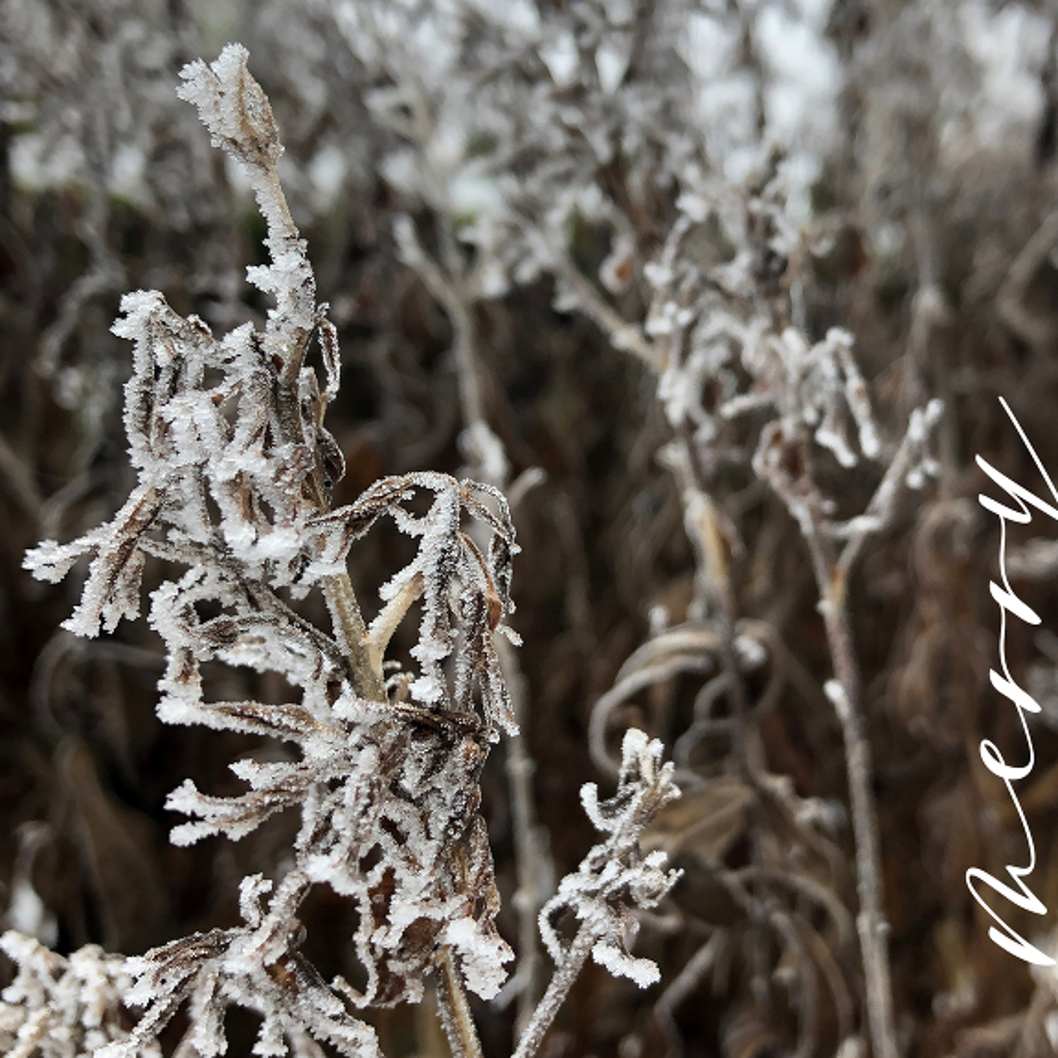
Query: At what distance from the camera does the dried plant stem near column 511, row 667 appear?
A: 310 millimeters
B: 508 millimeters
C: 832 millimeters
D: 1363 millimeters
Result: A
